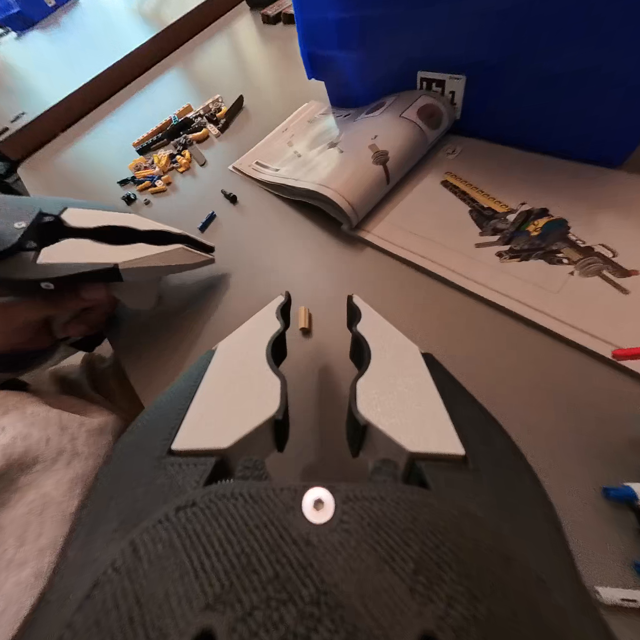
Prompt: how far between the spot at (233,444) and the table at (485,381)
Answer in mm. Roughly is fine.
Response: Best guess: 135 mm.

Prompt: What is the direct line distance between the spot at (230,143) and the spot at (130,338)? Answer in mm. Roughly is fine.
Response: I get 257 mm.

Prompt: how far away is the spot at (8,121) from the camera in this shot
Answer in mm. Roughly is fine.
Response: That's 525 mm.

